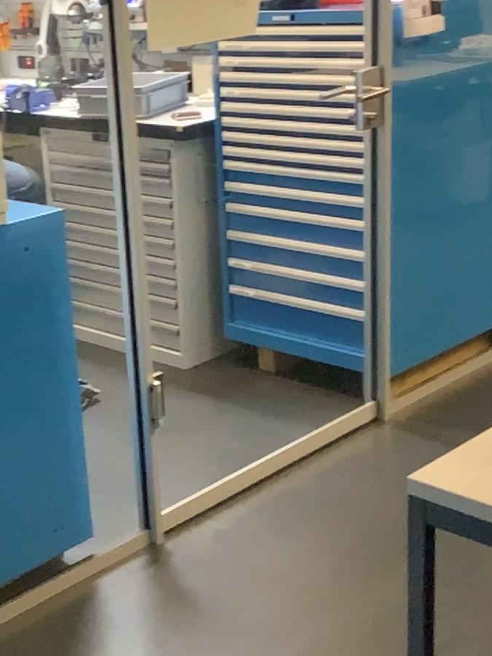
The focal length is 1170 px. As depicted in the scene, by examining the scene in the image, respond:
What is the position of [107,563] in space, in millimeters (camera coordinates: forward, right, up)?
(2924, -350, -593)

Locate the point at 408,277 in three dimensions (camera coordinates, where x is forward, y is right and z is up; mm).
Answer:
(3840, 527, 164)

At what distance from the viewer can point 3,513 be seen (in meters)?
2.71

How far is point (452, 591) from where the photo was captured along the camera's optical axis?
279cm

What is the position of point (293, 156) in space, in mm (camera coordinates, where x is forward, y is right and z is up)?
(3846, 155, 562)

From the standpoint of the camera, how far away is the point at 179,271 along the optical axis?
13.8 feet

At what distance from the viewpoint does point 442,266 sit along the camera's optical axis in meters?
4.00

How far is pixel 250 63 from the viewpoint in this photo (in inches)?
153

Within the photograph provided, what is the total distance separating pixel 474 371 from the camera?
13.8 ft

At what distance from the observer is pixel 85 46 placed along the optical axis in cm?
447

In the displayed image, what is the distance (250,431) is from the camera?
3703 mm

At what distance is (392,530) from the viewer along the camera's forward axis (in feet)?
10.2
